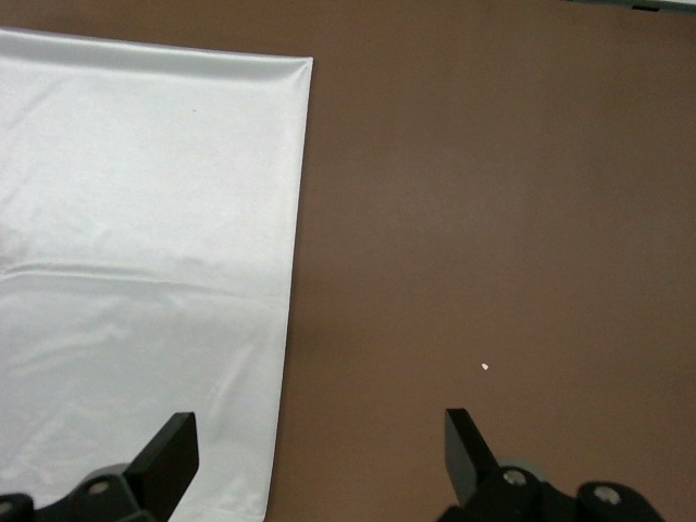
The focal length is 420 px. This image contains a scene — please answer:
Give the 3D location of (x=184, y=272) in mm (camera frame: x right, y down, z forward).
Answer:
(-239, 14, 605)

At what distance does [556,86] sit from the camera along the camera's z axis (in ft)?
1.92

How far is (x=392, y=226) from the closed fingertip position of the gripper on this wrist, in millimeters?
456

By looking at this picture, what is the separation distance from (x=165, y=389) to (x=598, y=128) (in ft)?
2.39

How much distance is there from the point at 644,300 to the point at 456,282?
0.908 ft

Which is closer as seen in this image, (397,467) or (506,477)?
(506,477)

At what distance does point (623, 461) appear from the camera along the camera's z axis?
0.62 metres

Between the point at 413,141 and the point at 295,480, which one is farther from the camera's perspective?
the point at 295,480

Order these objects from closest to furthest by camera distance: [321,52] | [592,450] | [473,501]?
[473,501] → [321,52] → [592,450]

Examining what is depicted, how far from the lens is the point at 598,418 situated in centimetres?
62.0

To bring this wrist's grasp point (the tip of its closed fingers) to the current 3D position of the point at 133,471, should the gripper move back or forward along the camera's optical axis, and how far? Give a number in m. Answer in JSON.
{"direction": "back", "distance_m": 0.050}

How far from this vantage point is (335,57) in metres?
0.58

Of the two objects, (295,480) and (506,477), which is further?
(295,480)

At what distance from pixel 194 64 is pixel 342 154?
24.0cm

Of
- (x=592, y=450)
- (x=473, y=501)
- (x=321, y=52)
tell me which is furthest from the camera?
(x=592, y=450)

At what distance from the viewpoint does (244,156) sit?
592mm

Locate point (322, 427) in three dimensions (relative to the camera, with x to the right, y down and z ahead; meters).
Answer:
(-0.042, 0.245, 0.623)

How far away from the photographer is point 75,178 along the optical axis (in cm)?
59.5

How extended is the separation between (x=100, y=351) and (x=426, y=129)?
0.57m

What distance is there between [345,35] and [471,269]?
373mm

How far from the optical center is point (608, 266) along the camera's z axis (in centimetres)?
60.3

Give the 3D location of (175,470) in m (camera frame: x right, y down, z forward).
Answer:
(-0.055, 0.065, 0.130)

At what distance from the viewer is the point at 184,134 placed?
59.0 centimetres

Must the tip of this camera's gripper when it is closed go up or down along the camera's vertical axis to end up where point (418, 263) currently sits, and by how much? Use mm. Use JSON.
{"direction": "up", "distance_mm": 58}

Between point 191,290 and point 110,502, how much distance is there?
539 millimetres

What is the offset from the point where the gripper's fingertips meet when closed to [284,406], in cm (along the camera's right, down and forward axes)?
(-8.7, 15.2, 45.7)

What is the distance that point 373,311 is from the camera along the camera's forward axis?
2.001 feet
